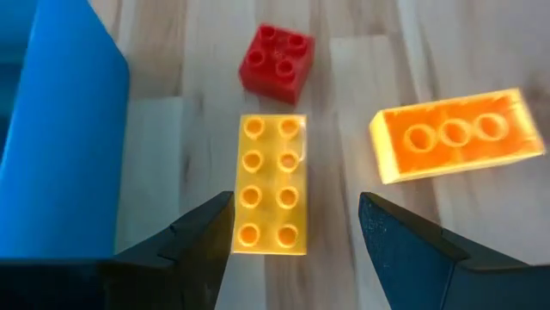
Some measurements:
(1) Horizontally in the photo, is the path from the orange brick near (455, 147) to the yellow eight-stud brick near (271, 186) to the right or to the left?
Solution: left
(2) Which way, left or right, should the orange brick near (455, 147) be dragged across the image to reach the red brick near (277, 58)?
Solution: left
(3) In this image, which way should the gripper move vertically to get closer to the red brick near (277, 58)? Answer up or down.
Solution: up
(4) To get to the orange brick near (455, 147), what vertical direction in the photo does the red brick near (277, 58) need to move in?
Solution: down
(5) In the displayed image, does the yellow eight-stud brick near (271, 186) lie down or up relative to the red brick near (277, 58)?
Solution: down
